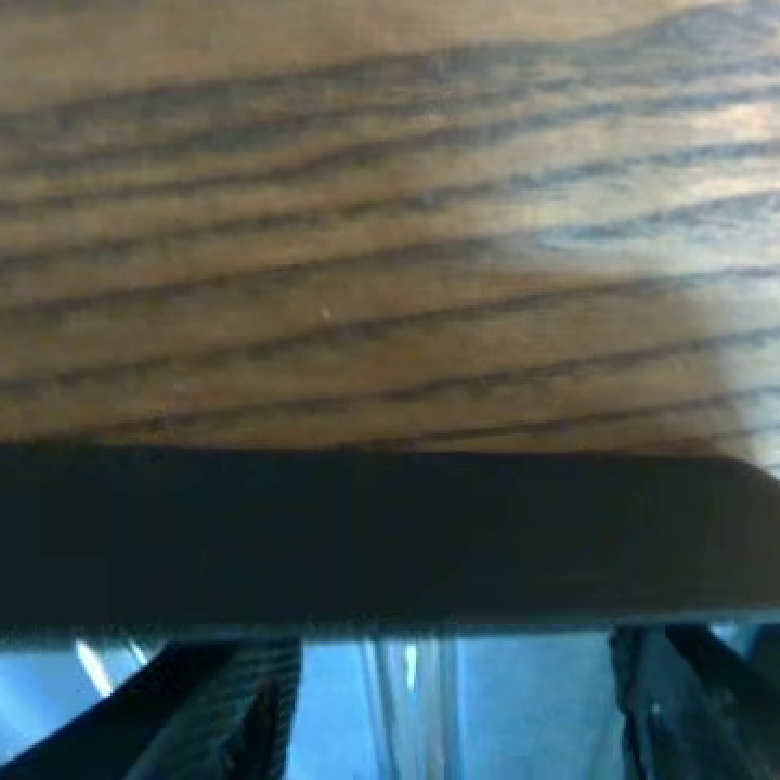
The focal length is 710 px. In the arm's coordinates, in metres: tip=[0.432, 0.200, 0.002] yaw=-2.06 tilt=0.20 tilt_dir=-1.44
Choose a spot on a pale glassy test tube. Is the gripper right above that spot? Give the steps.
Pale glassy test tube: at (412, 694)
Going straight down, the gripper lands at: (442, 555)
Error right in the image ≈ -0.004 m
Error up in the image ≈ -0.028 m
Image right, in the arm's axes = (cos(yaw), sin(yaw)) = (cos(-2.06), sin(-2.06)) = (-0.470, -0.883)
Image up, in the arm's axes = (-sin(yaw), cos(yaw)) = (0.883, -0.470)
Move = error right × image right + error up × image up = -0.004 × (-0.470, -0.883) + (-0.028) × (0.883, -0.470) = (-0.023, 0.017) m
Target = tip + move = (0.432, 0.200) + (-0.023, 0.017) = (0.409, 0.217) m
Length of the move = √((-0.023)² + 0.017²) = 0.029 m
Lined up (within 0.02 m)? 0.029 ≥ 0.02, so no
